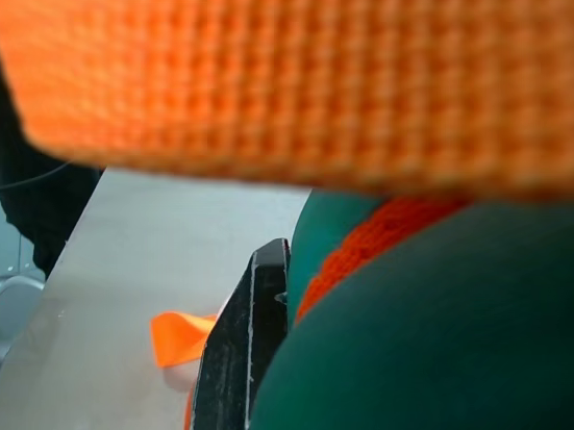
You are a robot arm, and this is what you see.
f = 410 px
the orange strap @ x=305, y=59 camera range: 2 inches
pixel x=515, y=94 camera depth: 2 inches
